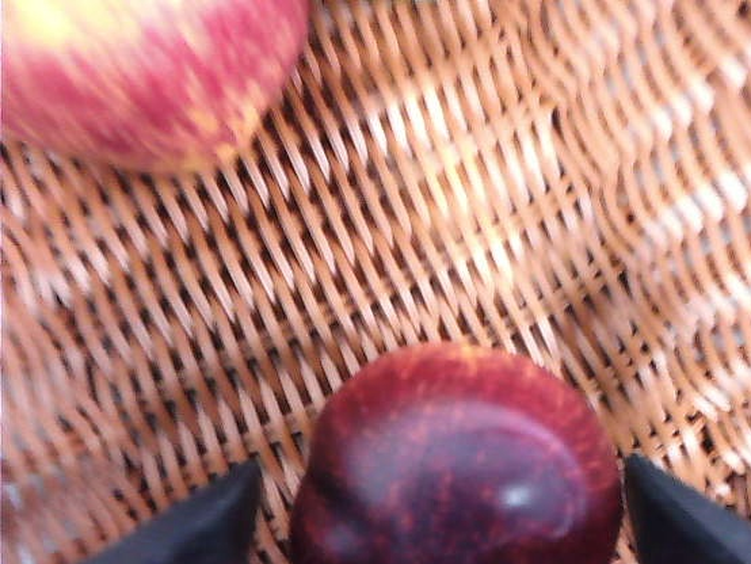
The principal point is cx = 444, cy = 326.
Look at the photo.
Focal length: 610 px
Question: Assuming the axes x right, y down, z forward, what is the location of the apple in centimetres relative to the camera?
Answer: [-4.9, -4.1, 10.0]

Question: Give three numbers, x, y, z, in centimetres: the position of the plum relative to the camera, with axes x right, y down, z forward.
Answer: [0.2, 2.5, 9.0]

